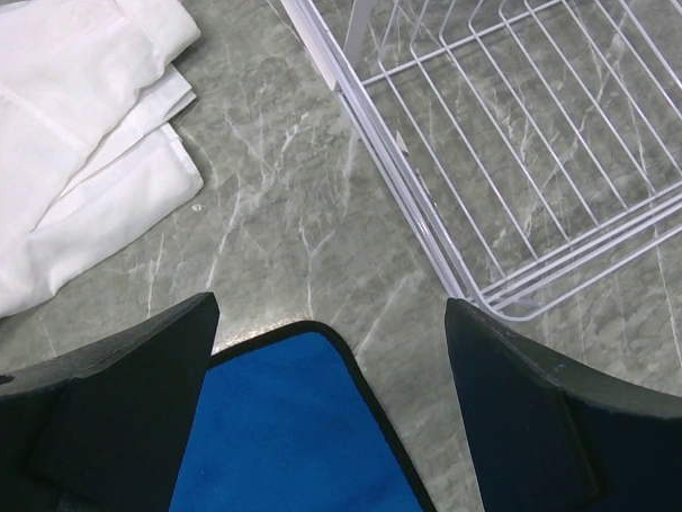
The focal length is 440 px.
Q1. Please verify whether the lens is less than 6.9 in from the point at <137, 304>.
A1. no

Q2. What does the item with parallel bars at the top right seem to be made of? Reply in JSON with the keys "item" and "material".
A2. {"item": "rack", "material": "coated metal wire"}

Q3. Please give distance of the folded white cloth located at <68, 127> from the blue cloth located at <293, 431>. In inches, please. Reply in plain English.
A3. The real-world distance between the folded white cloth located at <68, 127> and the blue cloth located at <293, 431> is approximately 11.5 in.

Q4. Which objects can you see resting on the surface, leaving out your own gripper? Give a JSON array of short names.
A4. ["folded white cloth", "white wire rack", "blue cloth with black edging"]

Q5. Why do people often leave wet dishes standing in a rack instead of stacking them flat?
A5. So water drains and air dries them.

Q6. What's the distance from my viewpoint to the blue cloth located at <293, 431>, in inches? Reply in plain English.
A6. The scene depth at the blue cloth located at <293, 431> is 12.5 in.

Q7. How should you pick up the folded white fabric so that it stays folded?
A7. Grip all of its layers together and lift it slowly, keeping it level.

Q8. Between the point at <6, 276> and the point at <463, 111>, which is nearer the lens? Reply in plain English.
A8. The point at <463, 111> and the point at <6, 276> differ in depth, and the closer of them is the point at <6, 276>.

